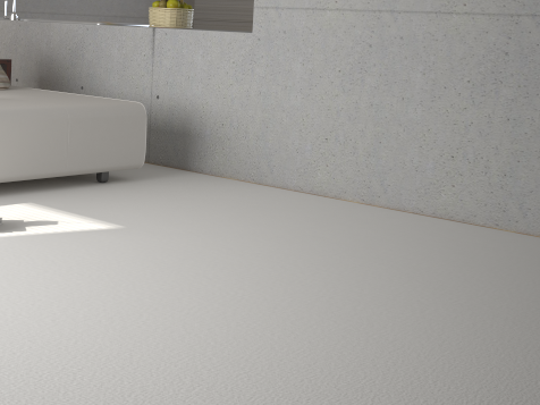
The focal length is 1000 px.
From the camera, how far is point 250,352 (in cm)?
338

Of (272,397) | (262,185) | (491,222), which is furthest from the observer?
(262,185)

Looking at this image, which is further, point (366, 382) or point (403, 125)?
point (403, 125)

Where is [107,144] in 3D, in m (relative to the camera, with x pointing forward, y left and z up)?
(6.31, 1.03, 0.36)

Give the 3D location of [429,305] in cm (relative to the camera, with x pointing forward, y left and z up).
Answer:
(411, -62, -40)

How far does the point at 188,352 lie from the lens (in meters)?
3.33

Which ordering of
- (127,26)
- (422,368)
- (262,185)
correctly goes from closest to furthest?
1. (422,368)
2. (262,185)
3. (127,26)

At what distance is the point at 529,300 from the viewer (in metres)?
4.30

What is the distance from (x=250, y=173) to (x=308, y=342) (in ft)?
11.2

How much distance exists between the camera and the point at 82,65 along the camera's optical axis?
25.7ft

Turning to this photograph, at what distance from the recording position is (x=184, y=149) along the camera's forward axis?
7.22 metres

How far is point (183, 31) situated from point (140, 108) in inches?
35.0

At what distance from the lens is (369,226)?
18.4 feet

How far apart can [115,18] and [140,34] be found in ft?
13.9

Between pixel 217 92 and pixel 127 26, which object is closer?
pixel 217 92

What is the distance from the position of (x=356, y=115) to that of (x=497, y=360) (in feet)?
9.78

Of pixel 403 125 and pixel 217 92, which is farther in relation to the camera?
pixel 217 92

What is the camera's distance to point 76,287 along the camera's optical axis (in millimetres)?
3979

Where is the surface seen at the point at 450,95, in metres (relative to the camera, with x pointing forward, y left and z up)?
(5.87, -1.03, 0.62)

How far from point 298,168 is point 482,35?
1522 mm

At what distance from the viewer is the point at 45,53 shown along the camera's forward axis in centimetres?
810

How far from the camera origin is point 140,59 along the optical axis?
742 centimetres

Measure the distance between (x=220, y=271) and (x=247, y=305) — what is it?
1.67ft
